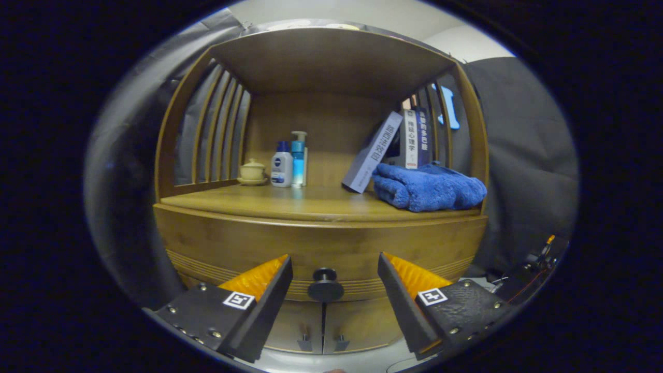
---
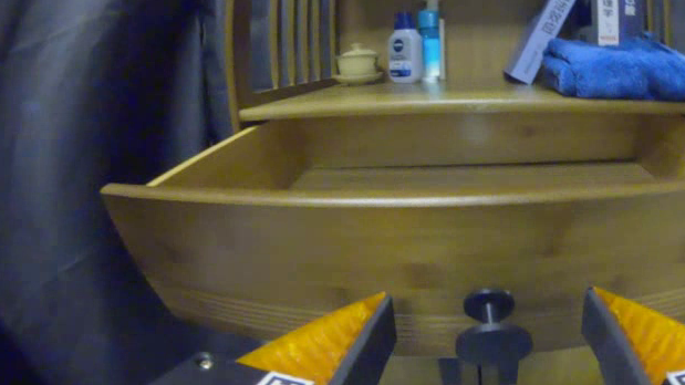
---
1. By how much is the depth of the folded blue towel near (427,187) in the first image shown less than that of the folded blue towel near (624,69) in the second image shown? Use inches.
1.9 inches
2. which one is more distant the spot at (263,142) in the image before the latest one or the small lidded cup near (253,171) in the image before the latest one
the spot at (263,142) in the image before the latest one
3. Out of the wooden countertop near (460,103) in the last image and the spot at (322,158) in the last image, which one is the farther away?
the spot at (322,158) in the last image
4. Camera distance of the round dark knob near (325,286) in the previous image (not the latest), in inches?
5.6 inches
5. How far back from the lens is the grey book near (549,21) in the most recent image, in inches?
15.6 inches
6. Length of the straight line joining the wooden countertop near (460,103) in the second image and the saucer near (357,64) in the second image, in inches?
12.2 inches
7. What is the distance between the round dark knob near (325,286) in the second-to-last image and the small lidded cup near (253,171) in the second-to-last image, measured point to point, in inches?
14.9 inches
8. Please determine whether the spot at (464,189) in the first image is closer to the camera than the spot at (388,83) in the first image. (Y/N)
Y
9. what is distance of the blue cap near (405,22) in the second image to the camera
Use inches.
21.0 inches
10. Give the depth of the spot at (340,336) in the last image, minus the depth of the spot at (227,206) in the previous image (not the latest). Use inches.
-2.5 inches
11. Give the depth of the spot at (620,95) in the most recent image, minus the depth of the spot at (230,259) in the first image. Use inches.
3.7 inches
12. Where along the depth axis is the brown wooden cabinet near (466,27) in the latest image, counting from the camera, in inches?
22.7 inches
